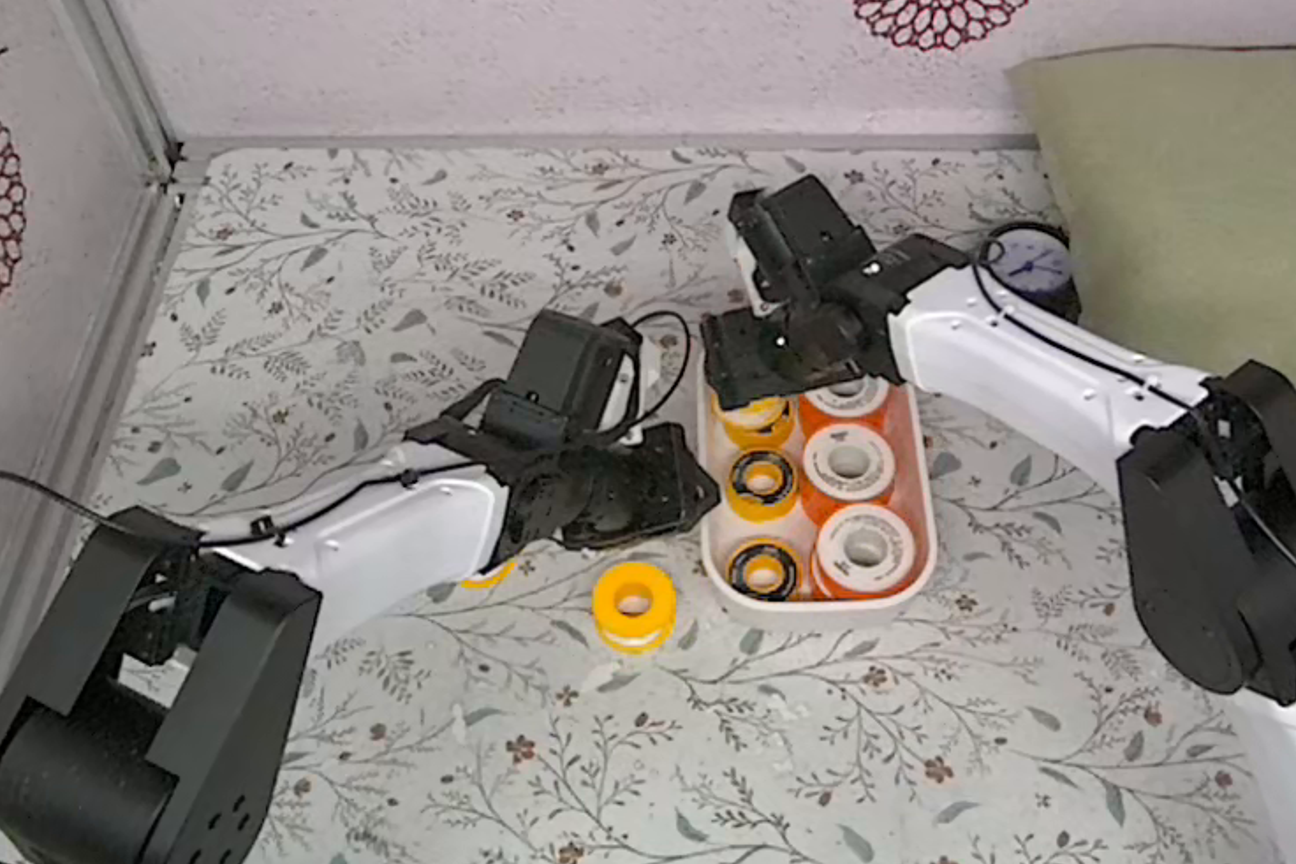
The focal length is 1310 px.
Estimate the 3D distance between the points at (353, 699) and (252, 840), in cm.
40.9
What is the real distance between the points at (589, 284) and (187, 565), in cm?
64.0
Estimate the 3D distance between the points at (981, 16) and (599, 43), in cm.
35.0
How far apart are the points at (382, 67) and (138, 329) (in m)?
0.317
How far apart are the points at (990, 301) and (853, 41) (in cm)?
56.1
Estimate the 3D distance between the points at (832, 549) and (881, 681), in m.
0.096
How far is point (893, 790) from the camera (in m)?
0.863
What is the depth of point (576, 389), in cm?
76.0
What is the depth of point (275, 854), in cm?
83.9
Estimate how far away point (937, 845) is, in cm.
84.4
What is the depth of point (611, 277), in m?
1.141
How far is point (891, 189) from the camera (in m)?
1.213
